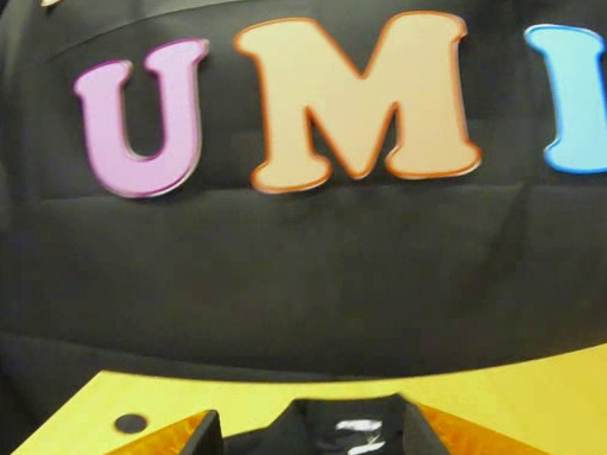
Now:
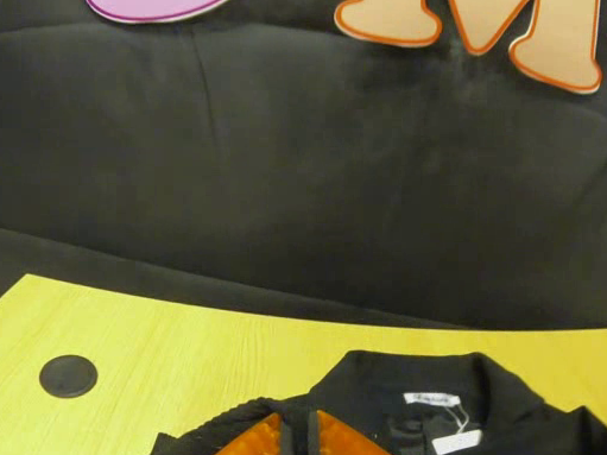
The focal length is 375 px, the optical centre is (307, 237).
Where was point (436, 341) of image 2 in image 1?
[375, 388]
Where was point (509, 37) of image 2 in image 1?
[384, 152]
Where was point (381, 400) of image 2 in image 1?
[316, 427]
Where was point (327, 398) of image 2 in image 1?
[277, 427]
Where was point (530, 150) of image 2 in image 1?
[427, 235]
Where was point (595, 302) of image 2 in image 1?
[542, 336]
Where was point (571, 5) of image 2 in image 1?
[431, 98]
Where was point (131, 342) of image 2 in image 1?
[169, 405]
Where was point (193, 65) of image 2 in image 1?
[180, 224]
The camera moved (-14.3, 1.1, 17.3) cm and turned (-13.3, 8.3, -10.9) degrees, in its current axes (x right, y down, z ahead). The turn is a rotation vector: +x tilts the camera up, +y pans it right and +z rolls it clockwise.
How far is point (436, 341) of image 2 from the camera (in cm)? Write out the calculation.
In image 1: (375, 388)
Lens distortion: too large to triangulate
Depth ≈ 37.3 cm
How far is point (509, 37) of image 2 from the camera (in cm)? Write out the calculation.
In image 1: (384, 152)
Lens distortion: too large to triangulate
Depth ≈ 30.7 cm
